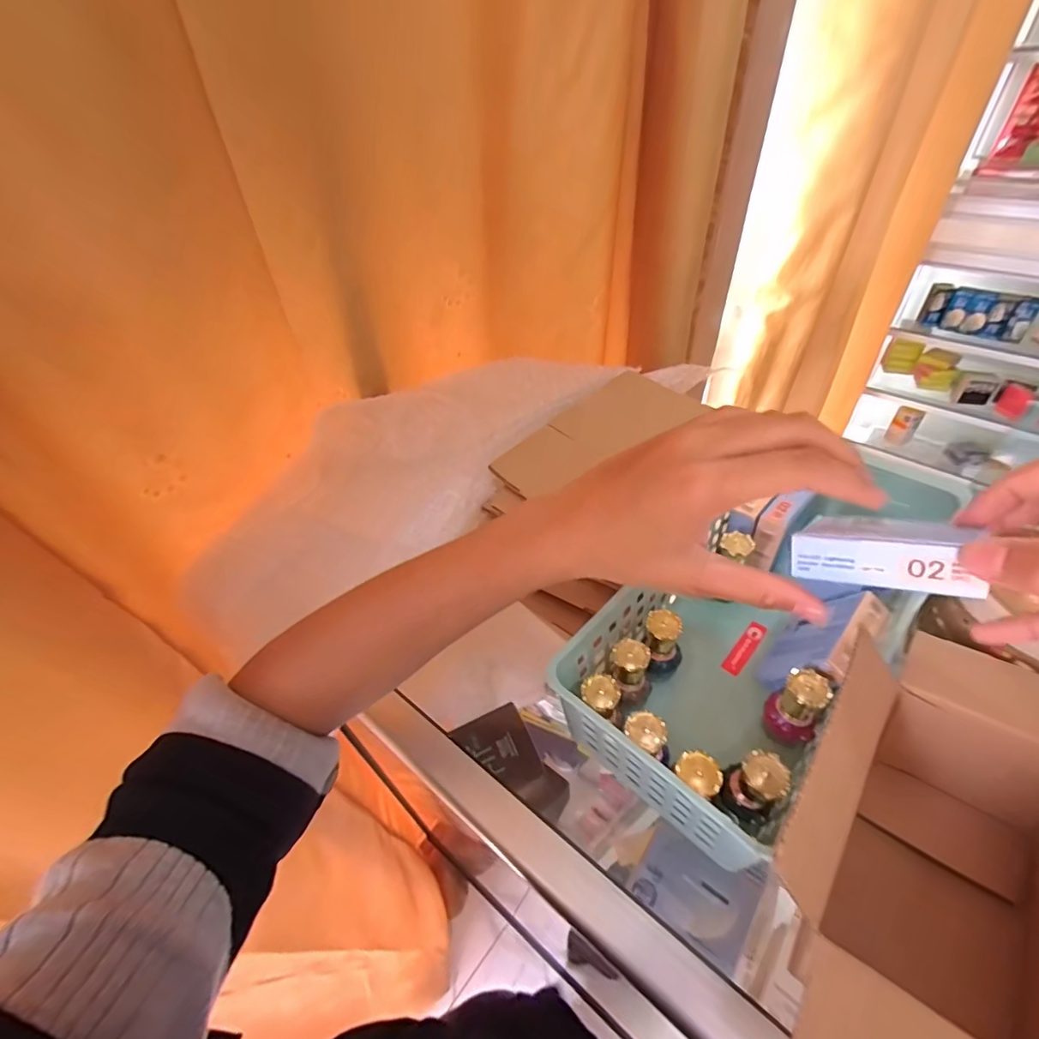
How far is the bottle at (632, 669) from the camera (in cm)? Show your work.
Edges: (629, 638), (629, 708)
Real size ≈ 4.6 cm
Size in pixels = 708 − 638 = 70 px
Focal length ≈ 500 px
Distance = focal length × real size / size in pixels = 500 × 4.6 / 70 = 32.9 cm
